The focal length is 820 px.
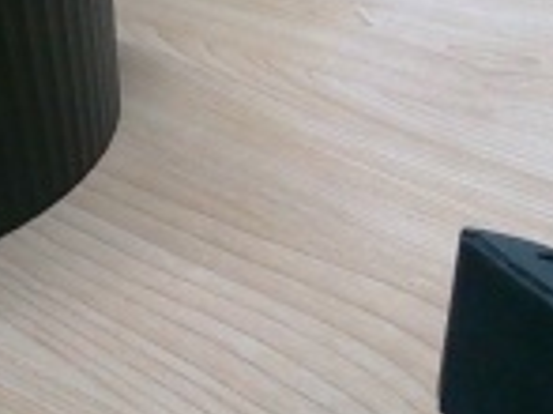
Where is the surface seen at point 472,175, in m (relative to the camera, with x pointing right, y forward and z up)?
(0.065, 0.302, 0.011)

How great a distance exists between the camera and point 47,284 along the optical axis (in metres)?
0.258

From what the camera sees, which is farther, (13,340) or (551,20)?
(551,20)

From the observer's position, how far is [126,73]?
1.194 feet

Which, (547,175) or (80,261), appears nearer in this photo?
(80,261)

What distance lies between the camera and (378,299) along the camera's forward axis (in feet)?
0.833

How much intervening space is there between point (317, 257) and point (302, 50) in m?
0.137

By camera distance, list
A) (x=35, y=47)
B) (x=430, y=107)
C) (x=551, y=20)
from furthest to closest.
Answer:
1. (x=551, y=20)
2. (x=430, y=107)
3. (x=35, y=47)

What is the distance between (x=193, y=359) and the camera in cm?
23.4

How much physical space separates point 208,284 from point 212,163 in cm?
6.5

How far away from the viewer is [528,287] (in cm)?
9.3

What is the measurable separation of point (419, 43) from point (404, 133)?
0.072 m

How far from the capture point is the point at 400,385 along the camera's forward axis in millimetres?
229

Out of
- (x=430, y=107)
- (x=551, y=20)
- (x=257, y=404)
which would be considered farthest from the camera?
(x=551, y=20)

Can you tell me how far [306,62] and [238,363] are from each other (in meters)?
0.173

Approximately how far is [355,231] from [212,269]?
49 mm

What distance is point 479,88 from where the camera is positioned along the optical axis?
347 millimetres

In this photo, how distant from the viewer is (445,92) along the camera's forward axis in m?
0.346

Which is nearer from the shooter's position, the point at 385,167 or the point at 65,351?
the point at 65,351

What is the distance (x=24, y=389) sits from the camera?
22.4 cm

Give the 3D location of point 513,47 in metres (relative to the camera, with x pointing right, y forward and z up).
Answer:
(0.097, 0.373, 0.067)

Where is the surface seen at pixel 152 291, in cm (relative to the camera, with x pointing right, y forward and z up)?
(-3.9, 25.5, -2.7)

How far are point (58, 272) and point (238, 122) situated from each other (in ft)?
0.342
